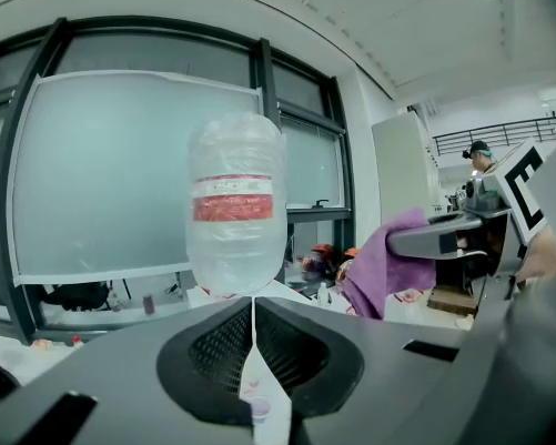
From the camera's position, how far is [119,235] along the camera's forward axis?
2.035 feet

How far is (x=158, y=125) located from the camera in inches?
27.28

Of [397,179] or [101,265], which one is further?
[397,179]

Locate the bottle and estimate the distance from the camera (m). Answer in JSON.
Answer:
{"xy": [236, 216], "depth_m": 0.333}

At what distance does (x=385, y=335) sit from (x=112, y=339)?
116 mm

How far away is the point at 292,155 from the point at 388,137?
86.0 cm

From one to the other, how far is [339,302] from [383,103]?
7.468ft

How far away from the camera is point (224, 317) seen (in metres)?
0.078

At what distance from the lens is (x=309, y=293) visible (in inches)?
50.78

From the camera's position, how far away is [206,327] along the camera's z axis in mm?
66

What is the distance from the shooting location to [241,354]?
0.293 feet

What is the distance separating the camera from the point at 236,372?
8.4 centimetres

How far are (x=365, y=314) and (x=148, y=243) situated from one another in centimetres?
94.3

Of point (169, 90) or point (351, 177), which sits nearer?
point (169, 90)

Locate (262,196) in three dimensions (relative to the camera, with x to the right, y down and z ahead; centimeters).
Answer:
(-3.3, -5.5, 35.7)

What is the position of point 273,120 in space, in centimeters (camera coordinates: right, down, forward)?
(-1.3, -70.3, 104.6)

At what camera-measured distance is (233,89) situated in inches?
36.91

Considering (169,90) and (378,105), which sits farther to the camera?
(378,105)
